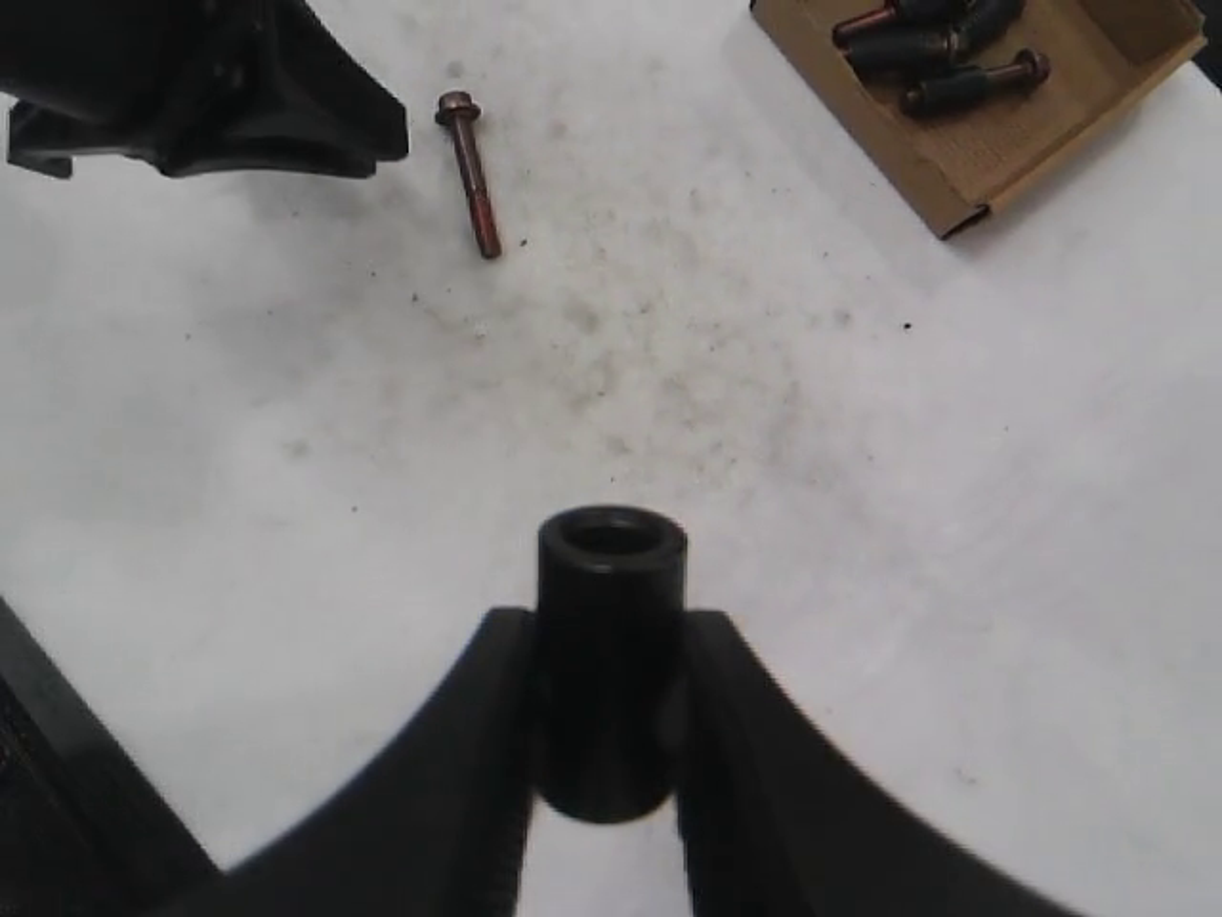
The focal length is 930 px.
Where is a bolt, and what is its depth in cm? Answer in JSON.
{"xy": [461, 113], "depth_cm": 42.0}
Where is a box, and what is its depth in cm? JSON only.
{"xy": [961, 167], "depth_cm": 46.0}
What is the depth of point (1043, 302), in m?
0.455
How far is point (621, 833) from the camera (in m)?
0.387
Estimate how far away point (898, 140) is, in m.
0.429
